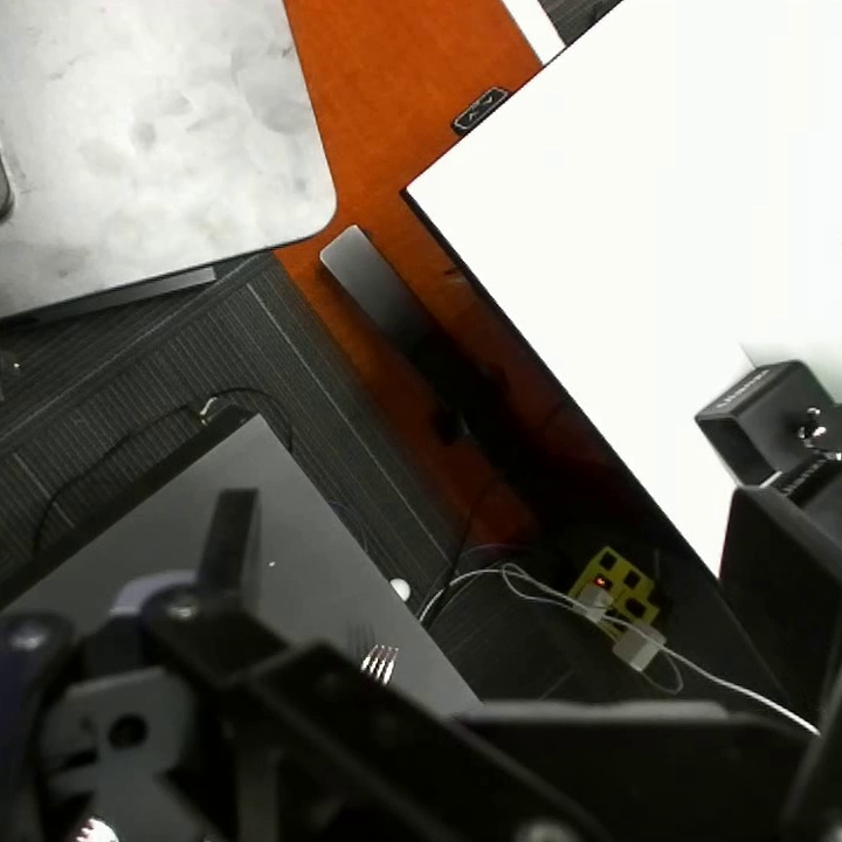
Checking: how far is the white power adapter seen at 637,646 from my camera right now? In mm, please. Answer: 1403mm.
